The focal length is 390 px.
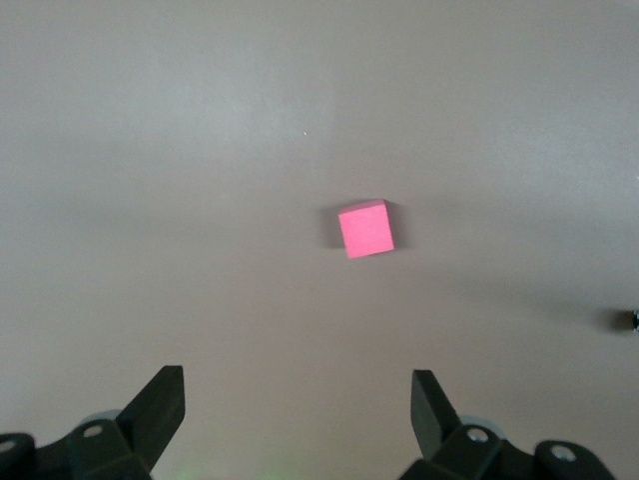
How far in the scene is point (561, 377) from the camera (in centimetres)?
55.8

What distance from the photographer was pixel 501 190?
1.674 feet

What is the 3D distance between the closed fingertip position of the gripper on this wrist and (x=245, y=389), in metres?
0.509

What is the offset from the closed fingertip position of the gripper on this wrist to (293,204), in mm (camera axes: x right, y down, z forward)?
(-32, -118, 385)

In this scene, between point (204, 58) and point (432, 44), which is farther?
point (204, 58)

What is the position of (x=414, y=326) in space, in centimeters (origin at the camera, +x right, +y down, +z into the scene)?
(13.5, 12.1, 56.8)

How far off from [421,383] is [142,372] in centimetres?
63.2

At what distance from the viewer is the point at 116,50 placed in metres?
0.530

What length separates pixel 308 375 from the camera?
1.995ft

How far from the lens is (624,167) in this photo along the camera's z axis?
19.13 inches

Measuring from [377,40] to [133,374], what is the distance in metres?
0.637

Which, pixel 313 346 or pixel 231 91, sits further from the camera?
pixel 313 346

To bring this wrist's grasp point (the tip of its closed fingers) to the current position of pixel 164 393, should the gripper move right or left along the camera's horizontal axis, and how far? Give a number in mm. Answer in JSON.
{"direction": "left", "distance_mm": 44}

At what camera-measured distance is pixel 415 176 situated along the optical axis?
0.520 meters

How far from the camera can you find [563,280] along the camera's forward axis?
526 millimetres

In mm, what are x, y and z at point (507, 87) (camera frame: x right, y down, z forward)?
(232, -197, 482)

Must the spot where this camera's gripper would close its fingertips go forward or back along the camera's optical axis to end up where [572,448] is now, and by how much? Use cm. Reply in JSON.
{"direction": "back", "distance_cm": 6.8}

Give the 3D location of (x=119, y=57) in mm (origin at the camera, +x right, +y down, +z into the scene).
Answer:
(-282, -259, 532)

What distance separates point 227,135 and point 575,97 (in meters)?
0.452

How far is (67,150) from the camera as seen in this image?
57.2 centimetres

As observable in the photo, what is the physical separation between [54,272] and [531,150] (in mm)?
735

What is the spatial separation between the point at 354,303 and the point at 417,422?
434mm

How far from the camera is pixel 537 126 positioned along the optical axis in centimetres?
48.8

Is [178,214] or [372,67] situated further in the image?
[178,214]

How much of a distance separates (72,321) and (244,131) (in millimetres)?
433
